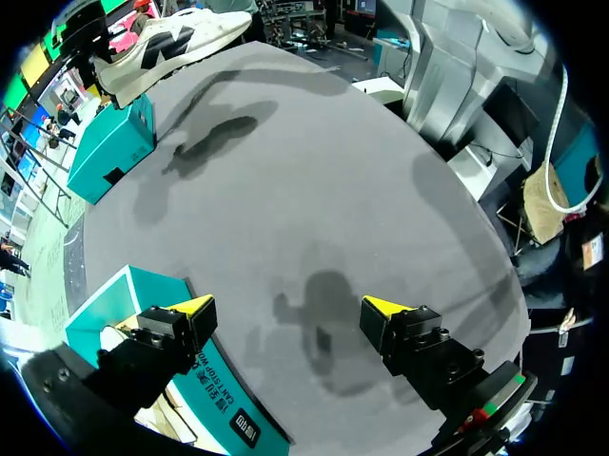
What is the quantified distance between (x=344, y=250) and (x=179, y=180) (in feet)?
1.25

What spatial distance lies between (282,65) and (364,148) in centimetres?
50.0

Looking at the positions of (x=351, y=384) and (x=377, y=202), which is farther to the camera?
(x=377, y=202)

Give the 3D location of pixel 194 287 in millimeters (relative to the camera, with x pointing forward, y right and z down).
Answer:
(308, -180, 105)

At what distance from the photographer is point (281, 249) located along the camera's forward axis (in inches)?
12.86

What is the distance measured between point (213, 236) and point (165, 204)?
0.514 feet

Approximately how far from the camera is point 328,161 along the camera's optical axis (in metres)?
0.38

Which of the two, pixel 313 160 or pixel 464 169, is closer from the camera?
pixel 313 160

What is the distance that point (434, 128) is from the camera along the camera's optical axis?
1.995 ft

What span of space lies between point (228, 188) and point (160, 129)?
1.297ft

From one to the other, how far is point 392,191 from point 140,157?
64.9 cm

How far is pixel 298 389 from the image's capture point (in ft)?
0.80

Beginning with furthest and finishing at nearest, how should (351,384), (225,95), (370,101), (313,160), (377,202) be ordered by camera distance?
(225,95), (370,101), (313,160), (377,202), (351,384)

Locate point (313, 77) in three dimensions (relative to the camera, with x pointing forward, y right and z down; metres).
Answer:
(0.510, 0.050, -0.478)

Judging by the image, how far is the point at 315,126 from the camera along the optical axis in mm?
421

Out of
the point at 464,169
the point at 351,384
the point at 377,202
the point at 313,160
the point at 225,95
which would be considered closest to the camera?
the point at 351,384

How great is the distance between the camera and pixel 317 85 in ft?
1.61

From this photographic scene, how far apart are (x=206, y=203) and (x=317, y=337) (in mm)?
313

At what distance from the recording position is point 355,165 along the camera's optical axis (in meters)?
0.38

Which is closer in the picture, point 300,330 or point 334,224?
point 300,330

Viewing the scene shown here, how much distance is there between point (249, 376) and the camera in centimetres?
25.2

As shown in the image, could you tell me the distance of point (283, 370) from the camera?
0.843ft

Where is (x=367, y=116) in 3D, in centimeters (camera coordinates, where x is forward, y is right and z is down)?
(43.1, 17.6, -28.0)
